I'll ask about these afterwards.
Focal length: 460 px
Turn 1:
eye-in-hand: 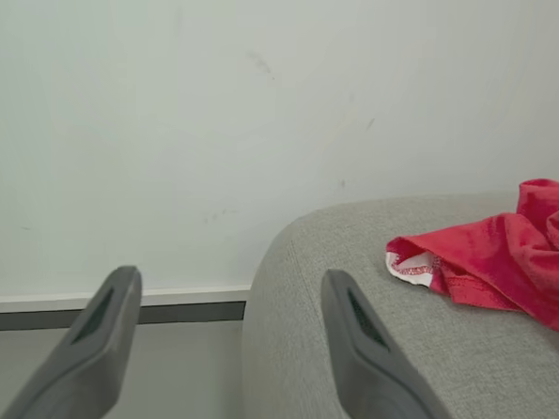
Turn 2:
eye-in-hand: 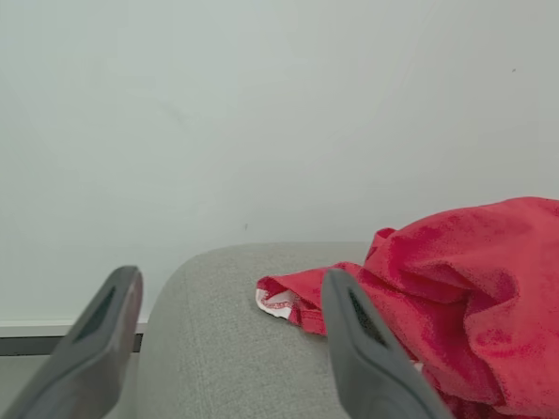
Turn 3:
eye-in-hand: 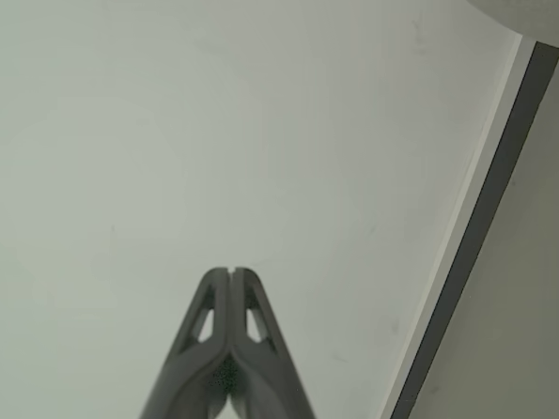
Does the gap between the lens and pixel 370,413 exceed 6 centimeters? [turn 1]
yes

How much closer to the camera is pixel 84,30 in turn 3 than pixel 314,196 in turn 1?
14.4 centimeters

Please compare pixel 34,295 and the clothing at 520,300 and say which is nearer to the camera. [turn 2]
the clothing at 520,300

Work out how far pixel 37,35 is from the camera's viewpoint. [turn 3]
56.1 centimeters

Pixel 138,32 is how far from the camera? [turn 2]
60.6 centimeters

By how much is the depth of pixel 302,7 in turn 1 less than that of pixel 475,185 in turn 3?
15.1 centimeters

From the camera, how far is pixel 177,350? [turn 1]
72.6 centimeters

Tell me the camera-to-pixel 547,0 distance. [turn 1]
63.5 centimeters

